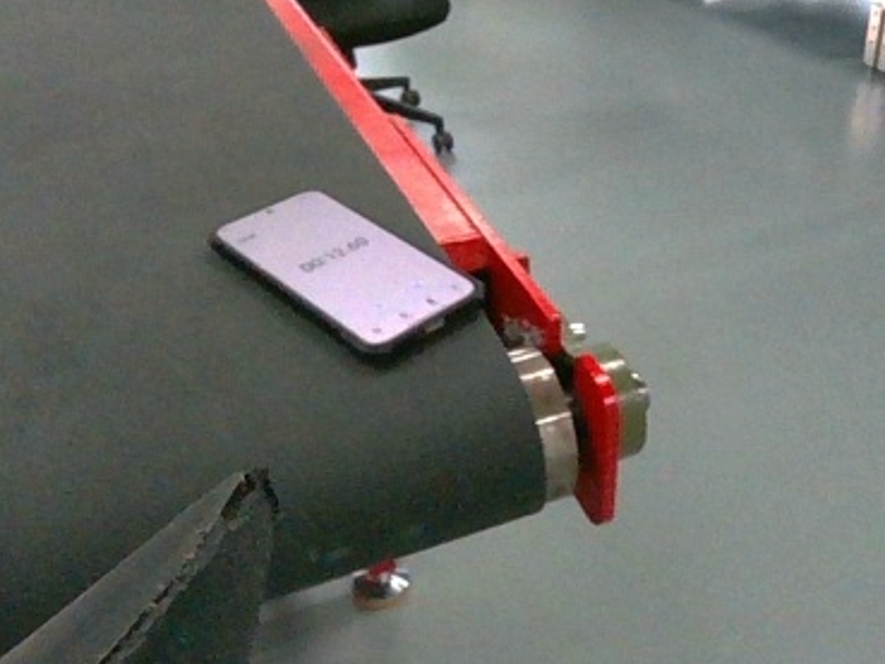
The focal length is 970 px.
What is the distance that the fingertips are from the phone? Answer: 445 mm
